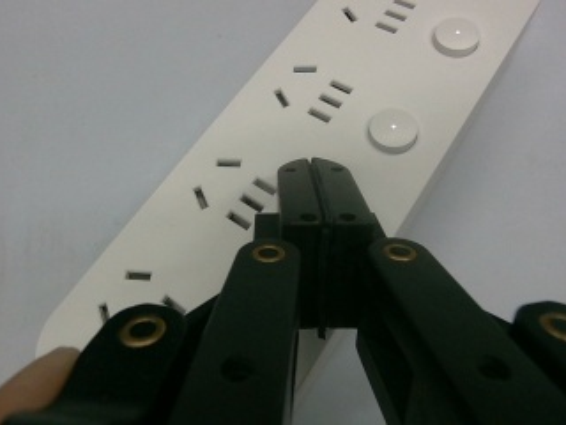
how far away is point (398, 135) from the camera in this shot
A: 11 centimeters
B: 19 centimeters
A

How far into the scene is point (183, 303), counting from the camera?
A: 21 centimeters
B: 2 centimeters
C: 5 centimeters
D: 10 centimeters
D

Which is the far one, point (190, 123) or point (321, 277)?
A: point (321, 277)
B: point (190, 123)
B

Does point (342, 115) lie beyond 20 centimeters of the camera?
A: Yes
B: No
B

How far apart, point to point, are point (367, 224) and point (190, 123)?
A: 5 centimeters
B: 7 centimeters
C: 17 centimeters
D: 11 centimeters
D

